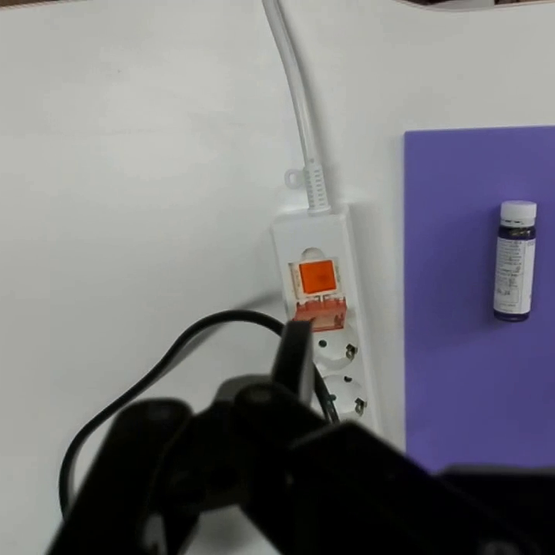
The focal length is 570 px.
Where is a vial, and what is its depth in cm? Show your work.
Location: (517, 213)
Edges: (511, 321), (518, 201)
Size in pixels = √((518 - 511)² + (321 - 201)²) = 120 px
Physical size ≈ 8.1 cm
Depth = focal length · physical size / size in pixels = 570 · 8.1 / 120 = 38.5 cm
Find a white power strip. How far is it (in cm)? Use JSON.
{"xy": [312, 236], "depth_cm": 35.8}
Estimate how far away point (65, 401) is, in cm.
44.4
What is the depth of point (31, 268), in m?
0.41
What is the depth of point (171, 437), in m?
0.10
